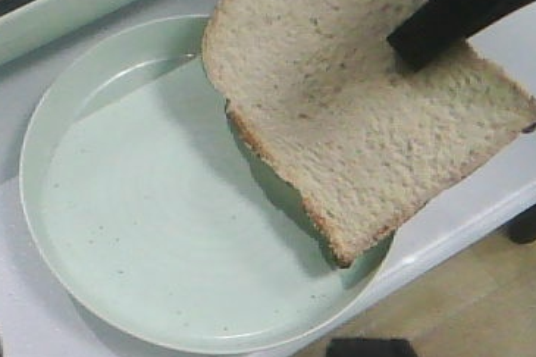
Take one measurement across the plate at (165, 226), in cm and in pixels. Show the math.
Real size: about 17.3 cm
Edges: (66, 69), (290, 339)
Apparent size = sqrt((290 - 66)^2 + (339 - 69)^2) = 351 px
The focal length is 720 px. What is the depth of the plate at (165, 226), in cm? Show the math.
Depth = focal length * real size / apparent size = 720 * 17.3 / 351 = 35.5 cm
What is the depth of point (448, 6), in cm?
28.3
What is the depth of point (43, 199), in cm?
34.9
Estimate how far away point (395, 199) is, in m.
0.313
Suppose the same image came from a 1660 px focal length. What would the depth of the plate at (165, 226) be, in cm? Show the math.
Depth = focal length * real size / apparent size = 1660 * 17.3 / 351 = 81.8 cm
